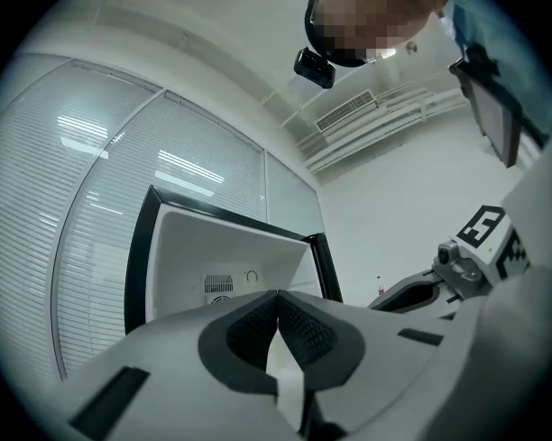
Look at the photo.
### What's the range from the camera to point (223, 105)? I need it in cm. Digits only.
107.1

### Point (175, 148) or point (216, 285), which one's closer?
point (216, 285)

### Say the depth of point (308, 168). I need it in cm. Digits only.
208.3

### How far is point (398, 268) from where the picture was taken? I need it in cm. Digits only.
117.4

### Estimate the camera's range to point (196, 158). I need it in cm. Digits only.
73.4

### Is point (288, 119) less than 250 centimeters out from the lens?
Yes.

